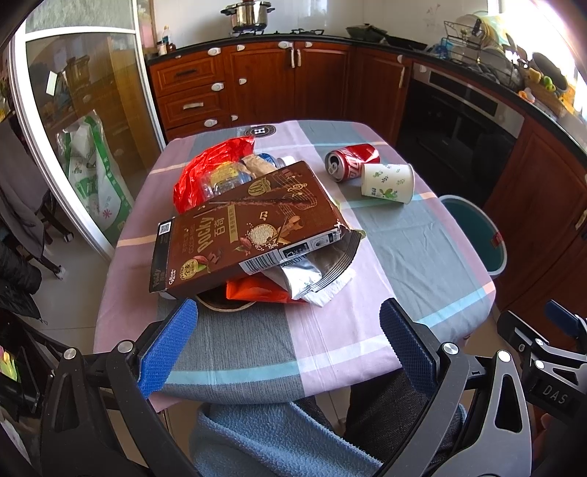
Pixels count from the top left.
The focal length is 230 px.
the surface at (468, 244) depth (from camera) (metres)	0.289
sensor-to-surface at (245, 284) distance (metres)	0.205
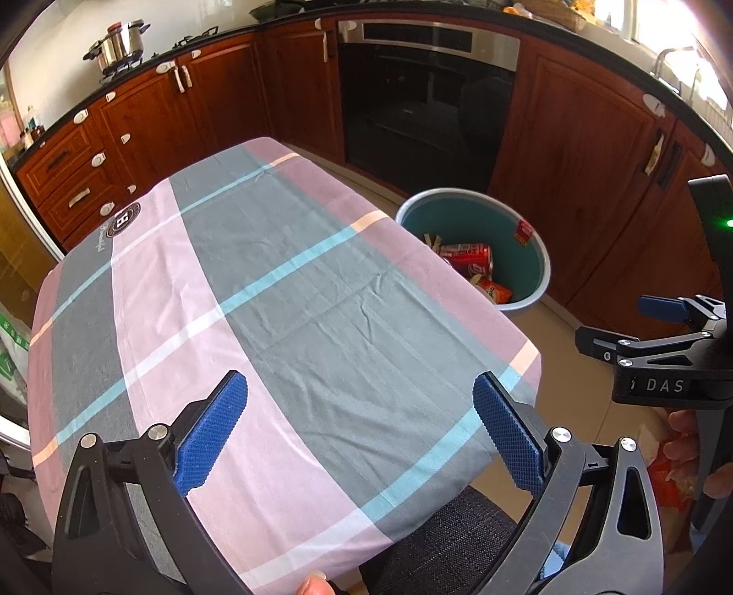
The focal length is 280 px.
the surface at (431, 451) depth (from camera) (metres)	0.169
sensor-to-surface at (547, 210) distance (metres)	0.562
